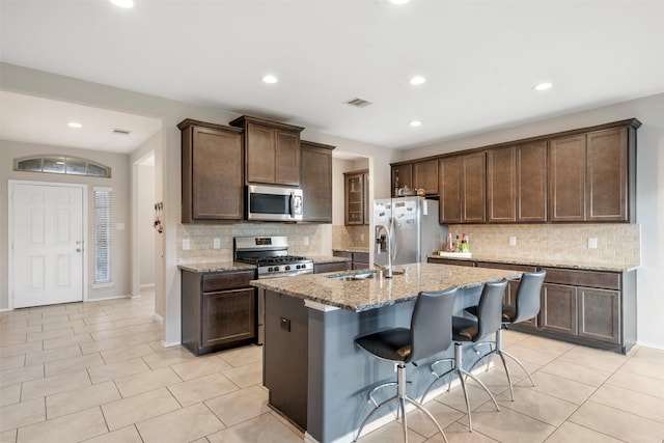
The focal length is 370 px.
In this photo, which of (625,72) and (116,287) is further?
(116,287)

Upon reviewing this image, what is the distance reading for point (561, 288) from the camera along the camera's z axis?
3994 mm

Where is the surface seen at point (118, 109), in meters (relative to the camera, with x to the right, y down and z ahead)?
(-2.10, -1.10, 3.63)

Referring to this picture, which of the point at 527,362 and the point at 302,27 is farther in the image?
the point at 527,362

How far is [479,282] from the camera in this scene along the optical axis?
265 centimetres

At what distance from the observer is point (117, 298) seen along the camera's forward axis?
21.6ft

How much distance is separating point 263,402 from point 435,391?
4.25 feet

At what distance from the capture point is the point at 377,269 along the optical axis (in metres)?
3.23

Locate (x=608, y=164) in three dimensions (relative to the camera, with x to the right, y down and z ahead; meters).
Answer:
(2.95, -0.61, 3.94)

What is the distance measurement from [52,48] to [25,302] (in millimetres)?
4766

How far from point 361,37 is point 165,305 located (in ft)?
10.6

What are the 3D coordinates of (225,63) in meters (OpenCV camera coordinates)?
(-0.89, -1.32, 3.09)

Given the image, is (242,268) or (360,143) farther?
(360,143)

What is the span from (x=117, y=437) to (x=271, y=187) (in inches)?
109

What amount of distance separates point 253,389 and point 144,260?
5583 millimetres

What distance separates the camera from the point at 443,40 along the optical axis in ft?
8.86

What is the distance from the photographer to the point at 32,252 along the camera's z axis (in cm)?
586

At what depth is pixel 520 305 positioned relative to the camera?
2721mm

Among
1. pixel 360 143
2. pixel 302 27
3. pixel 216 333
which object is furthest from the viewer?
pixel 360 143

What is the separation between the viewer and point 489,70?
3.20m

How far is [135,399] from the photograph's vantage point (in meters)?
2.74

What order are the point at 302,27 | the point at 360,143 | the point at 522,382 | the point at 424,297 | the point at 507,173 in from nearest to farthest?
the point at 424,297, the point at 302,27, the point at 522,382, the point at 507,173, the point at 360,143

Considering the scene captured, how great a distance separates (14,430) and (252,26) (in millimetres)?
3039
